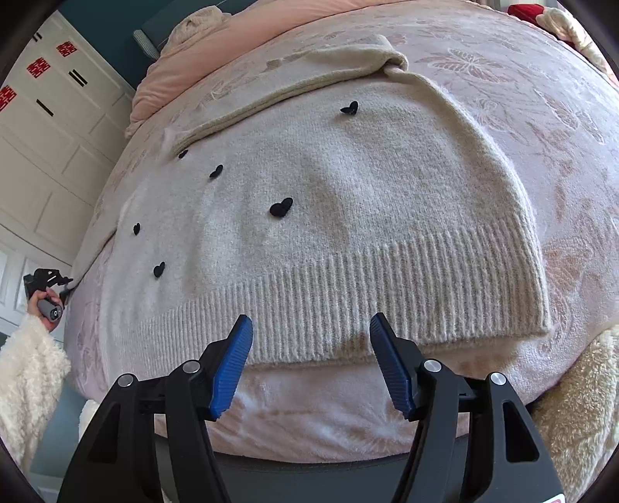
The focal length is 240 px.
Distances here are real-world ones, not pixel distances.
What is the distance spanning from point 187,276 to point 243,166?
0.403ft

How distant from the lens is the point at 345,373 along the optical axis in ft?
0.426

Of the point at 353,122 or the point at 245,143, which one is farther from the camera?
the point at 245,143

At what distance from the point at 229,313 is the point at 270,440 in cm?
9.9

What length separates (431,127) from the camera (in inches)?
6.17

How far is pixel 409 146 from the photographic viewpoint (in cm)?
15.8

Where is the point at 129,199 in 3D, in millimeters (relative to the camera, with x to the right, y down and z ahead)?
(-330, -111, 334)

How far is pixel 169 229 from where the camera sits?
242 mm

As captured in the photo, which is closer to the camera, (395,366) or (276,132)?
(395,366)

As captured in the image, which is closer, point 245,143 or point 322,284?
point 322,284

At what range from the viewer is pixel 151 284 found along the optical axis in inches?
8.42

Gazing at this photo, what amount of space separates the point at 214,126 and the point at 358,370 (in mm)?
358

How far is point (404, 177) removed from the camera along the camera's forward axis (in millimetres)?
150

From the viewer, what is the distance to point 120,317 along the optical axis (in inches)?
8.56

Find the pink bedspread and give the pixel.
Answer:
[542,116]

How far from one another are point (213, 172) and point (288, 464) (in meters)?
0.297

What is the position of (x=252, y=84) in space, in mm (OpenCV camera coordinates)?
(-108, -326, 346)

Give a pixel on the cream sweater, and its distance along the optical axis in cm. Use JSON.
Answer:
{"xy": [348, 201], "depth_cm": 15.8}

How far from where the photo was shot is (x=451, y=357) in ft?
0.363
